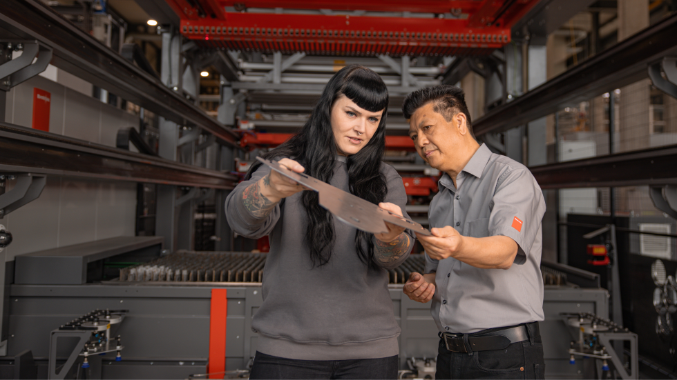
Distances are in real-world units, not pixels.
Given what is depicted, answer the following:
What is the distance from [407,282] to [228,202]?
0.71m

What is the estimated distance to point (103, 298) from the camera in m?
2.27

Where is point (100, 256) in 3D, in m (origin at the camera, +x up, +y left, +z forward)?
(-0.41, 1.44, 2.43)

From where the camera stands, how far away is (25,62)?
1.58 m

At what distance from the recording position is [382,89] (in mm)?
1104

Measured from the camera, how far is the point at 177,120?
123 inches

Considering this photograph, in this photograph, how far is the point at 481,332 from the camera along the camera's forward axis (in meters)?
1.23

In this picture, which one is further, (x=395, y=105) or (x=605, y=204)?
(x=605, y=204)

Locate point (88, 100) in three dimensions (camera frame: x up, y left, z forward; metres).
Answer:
(0.69, 1.91, 3.06)

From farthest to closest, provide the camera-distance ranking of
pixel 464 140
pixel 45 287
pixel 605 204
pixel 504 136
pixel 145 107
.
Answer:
pixel 605 204
pixel 504 136
pixel 145 107
pixel 45 287
pixel 464 140

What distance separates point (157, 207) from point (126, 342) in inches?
54.7

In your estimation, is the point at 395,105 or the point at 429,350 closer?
the point at 429,350

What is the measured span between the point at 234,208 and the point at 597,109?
36.4 ft

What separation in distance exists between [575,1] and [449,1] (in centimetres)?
80

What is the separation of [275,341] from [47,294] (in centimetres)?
186

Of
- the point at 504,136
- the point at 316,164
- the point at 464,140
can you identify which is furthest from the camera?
the point at 504,136

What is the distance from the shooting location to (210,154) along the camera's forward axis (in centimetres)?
636

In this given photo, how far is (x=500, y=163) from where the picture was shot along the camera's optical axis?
1.26m

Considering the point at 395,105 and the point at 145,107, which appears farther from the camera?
the point at 395,105

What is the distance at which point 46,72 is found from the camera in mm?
2891

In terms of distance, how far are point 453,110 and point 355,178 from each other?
0.48m

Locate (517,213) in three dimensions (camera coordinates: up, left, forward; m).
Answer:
(-0.06, -0.48, 1.08)

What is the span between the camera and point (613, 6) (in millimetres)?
8375
